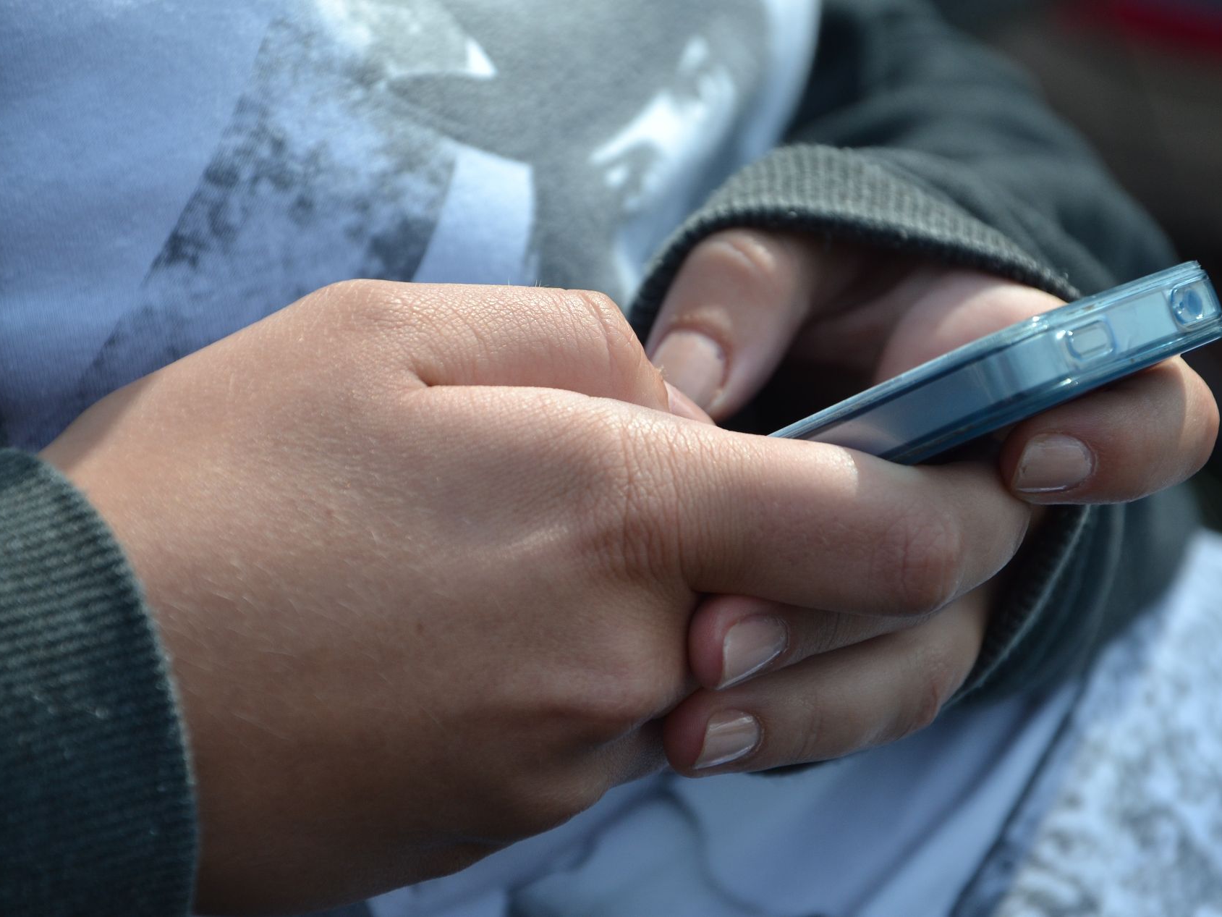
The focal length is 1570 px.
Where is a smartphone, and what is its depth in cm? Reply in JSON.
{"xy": [1023, 369], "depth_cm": 24.9}
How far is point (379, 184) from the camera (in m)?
0.299
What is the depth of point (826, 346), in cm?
34.8
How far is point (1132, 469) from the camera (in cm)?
27.5
